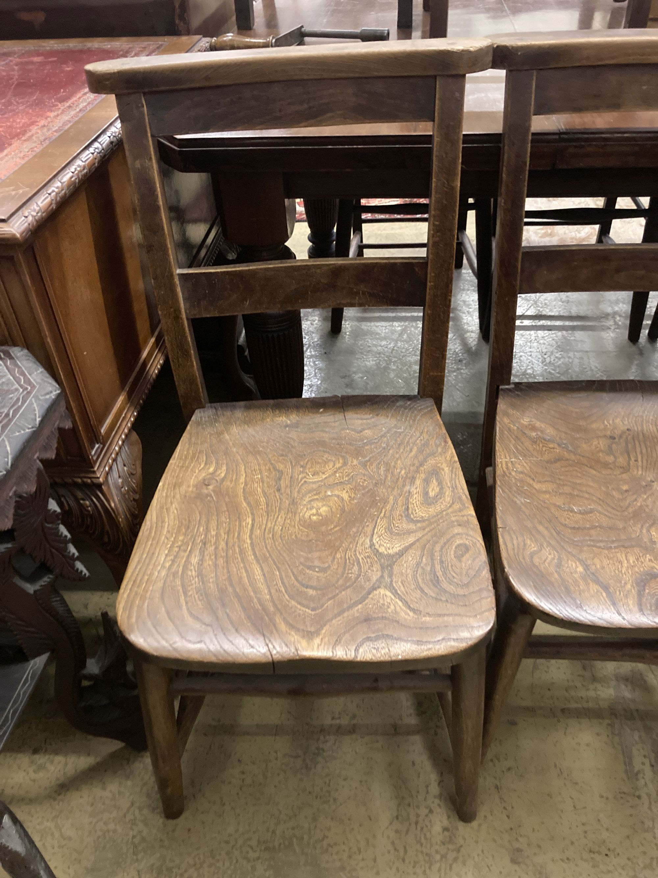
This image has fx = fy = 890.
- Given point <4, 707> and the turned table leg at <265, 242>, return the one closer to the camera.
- point <4, 707>
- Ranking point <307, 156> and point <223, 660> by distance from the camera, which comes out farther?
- point <307, 156>
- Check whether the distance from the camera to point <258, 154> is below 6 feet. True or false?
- true
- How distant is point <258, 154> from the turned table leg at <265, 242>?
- roughly 0.6 feet
